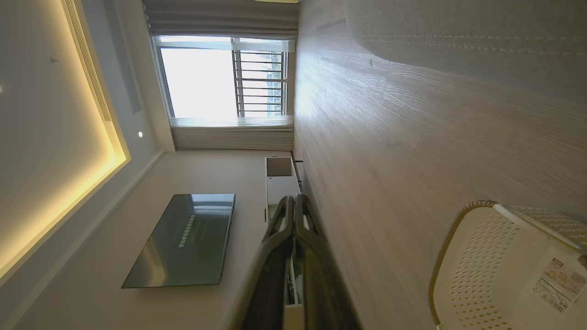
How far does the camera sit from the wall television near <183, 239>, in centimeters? 209.0 centimeters.
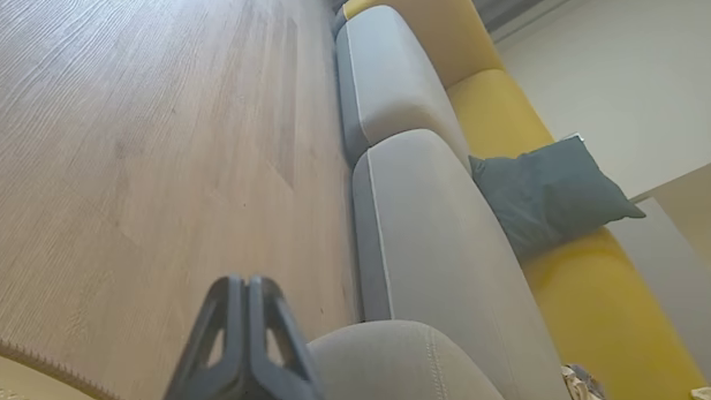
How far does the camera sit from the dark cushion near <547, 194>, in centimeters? 199.4 centimeters.
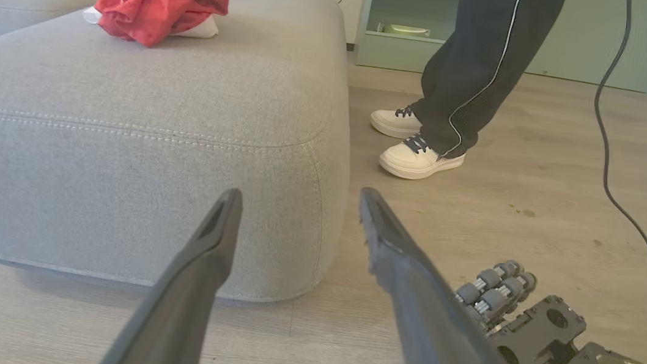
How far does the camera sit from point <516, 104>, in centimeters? 135.7 centimeters.
